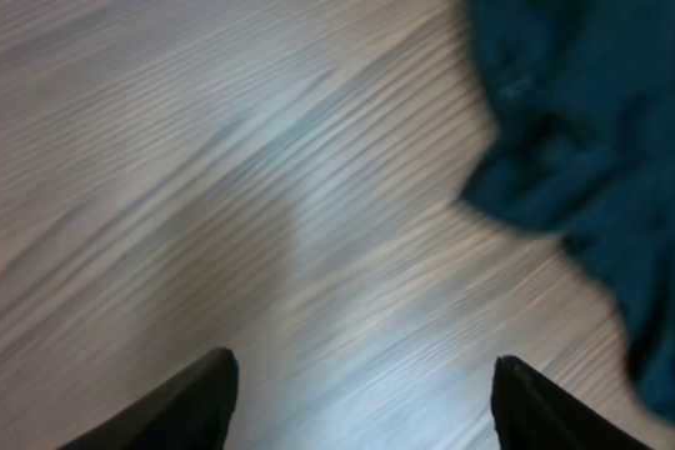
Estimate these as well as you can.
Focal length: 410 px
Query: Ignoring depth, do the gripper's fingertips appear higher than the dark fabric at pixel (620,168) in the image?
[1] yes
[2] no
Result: [2]
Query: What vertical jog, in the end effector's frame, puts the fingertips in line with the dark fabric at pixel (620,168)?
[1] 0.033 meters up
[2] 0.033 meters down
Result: [2]
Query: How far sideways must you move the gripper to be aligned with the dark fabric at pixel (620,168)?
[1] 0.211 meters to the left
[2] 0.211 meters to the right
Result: [2]
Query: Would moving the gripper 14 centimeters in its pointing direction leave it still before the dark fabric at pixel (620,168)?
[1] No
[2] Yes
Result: [2]
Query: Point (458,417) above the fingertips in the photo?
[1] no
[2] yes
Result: [1]
